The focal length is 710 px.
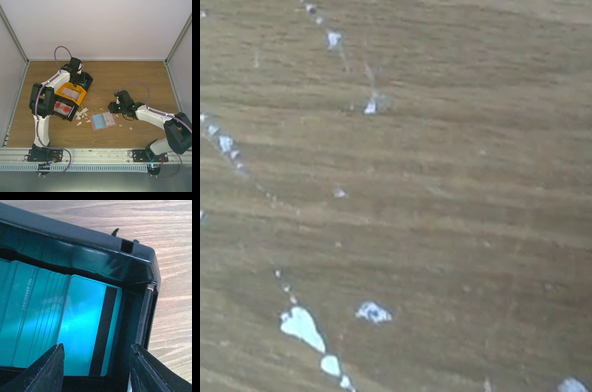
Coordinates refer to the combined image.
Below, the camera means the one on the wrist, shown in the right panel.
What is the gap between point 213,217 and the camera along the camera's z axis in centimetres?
18.6

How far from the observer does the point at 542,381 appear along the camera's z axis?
141 mm

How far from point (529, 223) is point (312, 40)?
0.242 ft

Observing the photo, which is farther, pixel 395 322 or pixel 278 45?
pixel 278 45

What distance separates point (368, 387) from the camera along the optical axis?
158mm

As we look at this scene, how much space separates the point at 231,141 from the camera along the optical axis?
188mm

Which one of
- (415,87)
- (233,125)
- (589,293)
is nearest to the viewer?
(589,293)

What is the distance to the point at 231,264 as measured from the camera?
0.594ft

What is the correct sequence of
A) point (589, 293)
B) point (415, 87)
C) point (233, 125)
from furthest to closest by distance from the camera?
point (233, 125) → point (415, 87) → point (589, 293)

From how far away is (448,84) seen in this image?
164 millimetres

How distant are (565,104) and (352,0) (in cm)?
6.2

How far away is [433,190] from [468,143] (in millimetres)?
13

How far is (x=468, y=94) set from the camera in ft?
0.529

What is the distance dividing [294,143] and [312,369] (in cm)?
5.5

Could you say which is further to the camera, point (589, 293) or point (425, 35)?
point (425, 35)

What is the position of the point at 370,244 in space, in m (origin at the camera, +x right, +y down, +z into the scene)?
(-0.005, 0.011, 0.165)

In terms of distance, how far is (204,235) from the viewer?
18.6cm

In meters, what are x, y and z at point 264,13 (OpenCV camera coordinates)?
(-0.033, -0.046, 0.191)

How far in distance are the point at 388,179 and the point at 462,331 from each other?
39mm

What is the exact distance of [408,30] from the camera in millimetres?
171

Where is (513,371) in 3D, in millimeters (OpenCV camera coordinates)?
(25, 37, 144)

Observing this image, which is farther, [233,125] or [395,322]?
[233,125]

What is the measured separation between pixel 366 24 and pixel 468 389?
3.54 inches
